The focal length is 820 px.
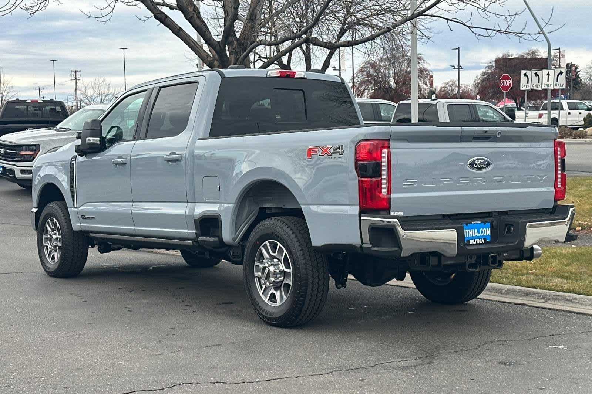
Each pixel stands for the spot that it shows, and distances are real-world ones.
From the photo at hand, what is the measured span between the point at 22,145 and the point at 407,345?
46.0ft

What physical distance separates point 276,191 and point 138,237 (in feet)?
6.56

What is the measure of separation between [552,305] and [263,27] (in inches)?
332

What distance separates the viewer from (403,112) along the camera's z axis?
2127 centimetres

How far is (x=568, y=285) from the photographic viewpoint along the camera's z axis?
7754mm

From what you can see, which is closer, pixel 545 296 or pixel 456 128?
pixel 456 128

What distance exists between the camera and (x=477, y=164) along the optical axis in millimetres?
6035

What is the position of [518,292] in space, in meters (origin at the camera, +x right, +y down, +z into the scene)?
(2.10, 0.90, 7.76)

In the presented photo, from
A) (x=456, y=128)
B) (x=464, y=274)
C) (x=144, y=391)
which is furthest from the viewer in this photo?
(x=464, y=274)

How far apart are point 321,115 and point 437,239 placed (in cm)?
270

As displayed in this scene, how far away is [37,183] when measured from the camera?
9.55 metres

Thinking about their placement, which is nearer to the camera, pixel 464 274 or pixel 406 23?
pixel 464 274

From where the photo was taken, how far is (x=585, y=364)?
17.8 feet

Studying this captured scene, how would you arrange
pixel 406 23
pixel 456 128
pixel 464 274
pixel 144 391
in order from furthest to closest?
pixel 406 23
pixel 464 274
pixel 456 128
pixel 144 391

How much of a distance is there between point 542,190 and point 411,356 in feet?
5.91

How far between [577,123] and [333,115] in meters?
43.7

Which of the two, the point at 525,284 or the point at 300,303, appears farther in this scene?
the point at 525,284

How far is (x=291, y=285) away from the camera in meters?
6.34

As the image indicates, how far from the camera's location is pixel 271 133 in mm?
6543

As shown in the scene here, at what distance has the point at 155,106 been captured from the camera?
8.08 metres

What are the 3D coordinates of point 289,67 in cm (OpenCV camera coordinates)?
(-20, -395, 2522)

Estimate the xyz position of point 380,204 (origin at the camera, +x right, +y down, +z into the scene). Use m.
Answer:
(0.58, 0.05, 5.64)

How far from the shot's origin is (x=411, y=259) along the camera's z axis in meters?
5.90
